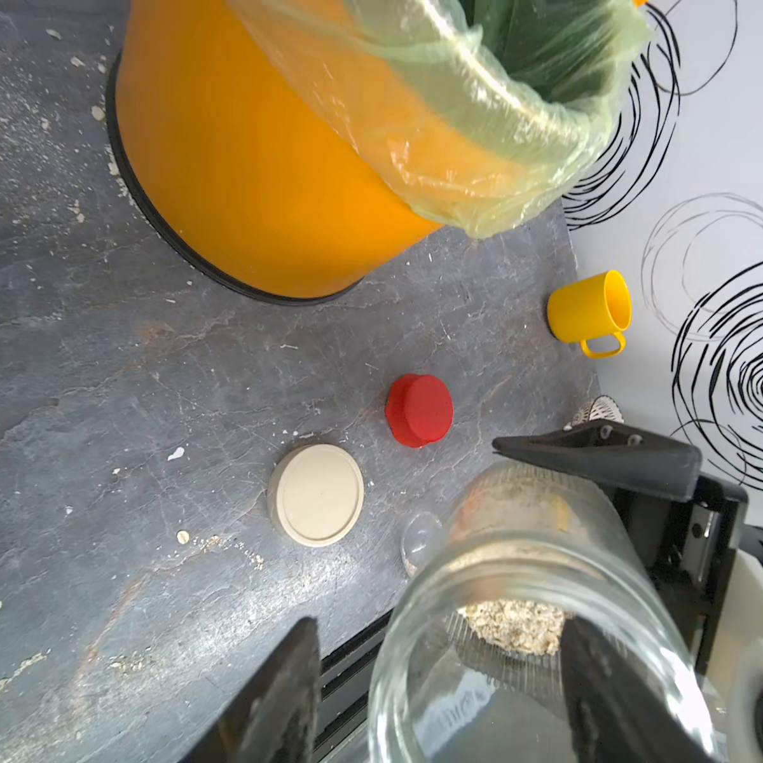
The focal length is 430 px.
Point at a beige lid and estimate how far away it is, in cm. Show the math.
Location: (315, 491)
Edges: (268, 495), (363, 495)
Span in pixels = 363 − 268 = 95 px
Actual span ≈ 8.1 cm
Distance from the camera = focal length × actual span / span in pixels = 430 × 8.1 / 95 = 36.7 cm
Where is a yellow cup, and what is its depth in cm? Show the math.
Location: (591, 306)
Edges: (552, 333), (631, 306)
Span in pixels = √((631 − 552)² + (333 − 306)²) = 83 px
Actual span ≈ 11.7 cm
Distance from the camera = focal length × actual span / span in pixels = 430 × 11.7 / 83 = 60.6 cm
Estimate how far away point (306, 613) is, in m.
0.356
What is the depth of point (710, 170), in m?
0.620
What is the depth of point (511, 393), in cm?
57.2
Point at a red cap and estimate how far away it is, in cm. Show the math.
Location: (417, 404)
Edges: (386, 410), (453, 410)
Span in pixels = 453 − 386 = 67 px
Actual span ≈ 7.1 cm
Distance from the camera = focal length × actual span / span in pixels = 430 × 7.1 / 67 = 45.6 cm
